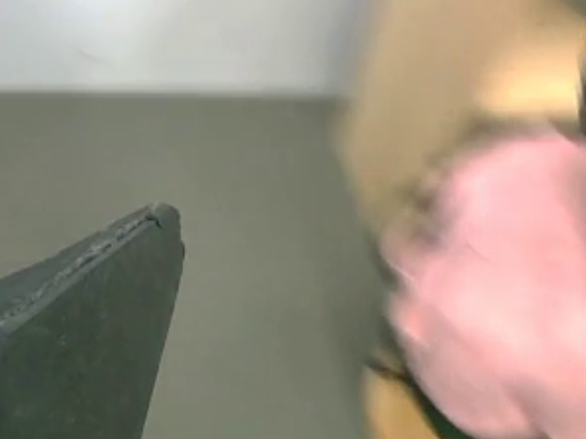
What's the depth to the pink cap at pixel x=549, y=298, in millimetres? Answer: 401 millimetres
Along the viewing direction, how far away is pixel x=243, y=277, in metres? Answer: 0.677 metres
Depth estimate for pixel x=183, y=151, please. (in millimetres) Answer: 767 millimetres
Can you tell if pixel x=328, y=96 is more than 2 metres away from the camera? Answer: No
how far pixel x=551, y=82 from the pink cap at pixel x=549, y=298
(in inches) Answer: 9.5 inches
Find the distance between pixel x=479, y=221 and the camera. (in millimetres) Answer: 451 millimetres
